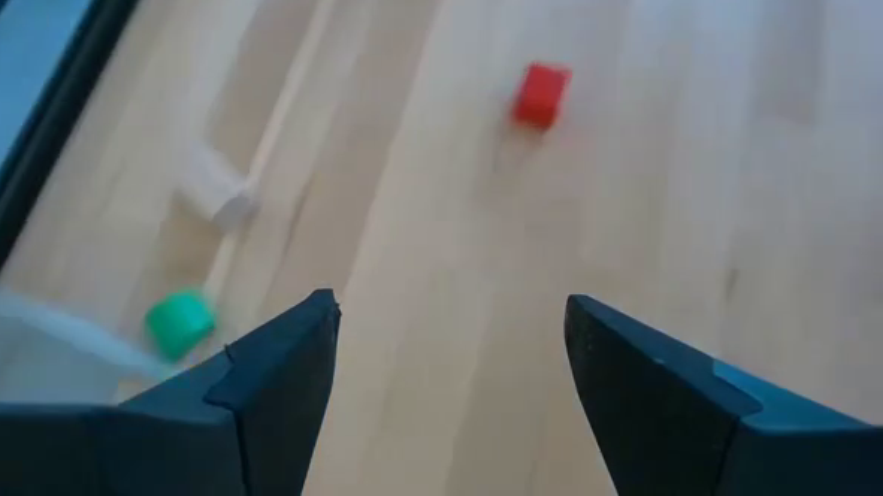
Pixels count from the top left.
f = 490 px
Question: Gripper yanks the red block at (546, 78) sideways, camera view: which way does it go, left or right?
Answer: Left.

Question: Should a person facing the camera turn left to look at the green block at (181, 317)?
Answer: No.

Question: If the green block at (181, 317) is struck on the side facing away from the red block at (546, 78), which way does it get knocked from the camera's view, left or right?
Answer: Right.

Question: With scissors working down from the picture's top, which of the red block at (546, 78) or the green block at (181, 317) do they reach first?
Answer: The red block.

